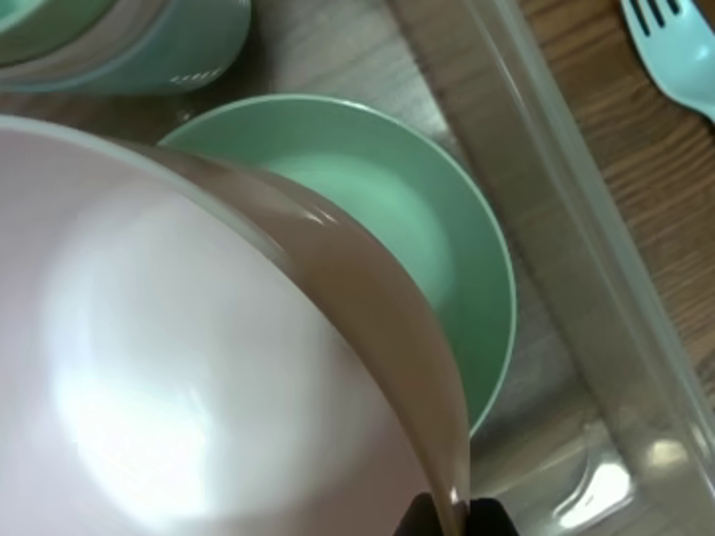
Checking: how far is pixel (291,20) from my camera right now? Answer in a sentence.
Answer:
The distance from the camera to pixel (291,20) is 226 millimetres.
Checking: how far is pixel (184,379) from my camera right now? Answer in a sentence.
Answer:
The distance from the camera to pixel (184,379) is 141 millimetres.
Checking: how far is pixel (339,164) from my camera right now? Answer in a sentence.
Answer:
The distance from the camera to pixel (339,164) is 216 millimetres.
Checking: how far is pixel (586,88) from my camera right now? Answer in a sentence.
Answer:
The distance from the camera to pixel (586,88) is 218 millimetres.
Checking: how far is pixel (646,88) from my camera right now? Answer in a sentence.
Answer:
The distance from the camera to pixel (646,88) is 215 millimetres.
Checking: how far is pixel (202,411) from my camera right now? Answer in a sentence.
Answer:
The distance from the camera to pixel (202,411) is 143 millimetres.
